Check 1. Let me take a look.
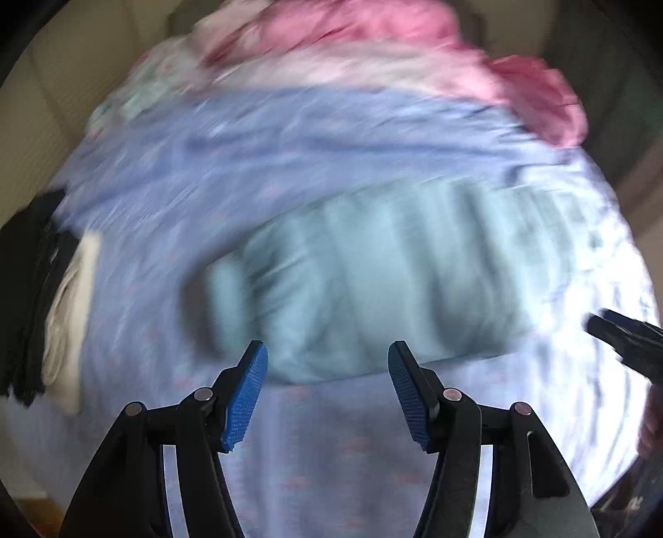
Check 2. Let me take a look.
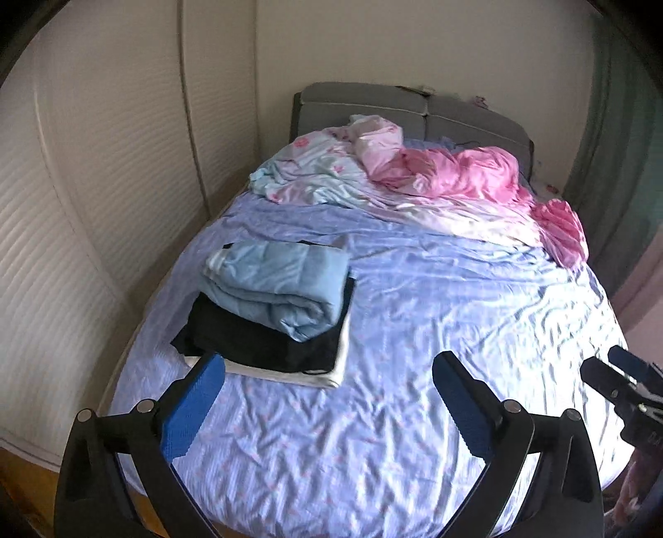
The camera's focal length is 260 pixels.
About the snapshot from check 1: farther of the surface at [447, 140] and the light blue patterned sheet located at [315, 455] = surface at [447, 140]
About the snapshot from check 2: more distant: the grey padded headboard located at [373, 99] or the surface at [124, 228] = grey padded headboard located at [373, 99]
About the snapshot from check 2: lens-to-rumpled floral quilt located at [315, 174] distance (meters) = 0.962
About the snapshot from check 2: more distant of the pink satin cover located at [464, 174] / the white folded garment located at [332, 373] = pink satin cover
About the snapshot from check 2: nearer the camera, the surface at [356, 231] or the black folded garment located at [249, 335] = black folded garment located at [249, 335]
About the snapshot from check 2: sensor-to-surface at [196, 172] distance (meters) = 1.324
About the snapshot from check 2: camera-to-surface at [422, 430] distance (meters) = 0.393
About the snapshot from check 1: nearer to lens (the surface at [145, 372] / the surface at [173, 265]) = surface at [145, 372]
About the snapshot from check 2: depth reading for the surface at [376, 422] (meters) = 0.411
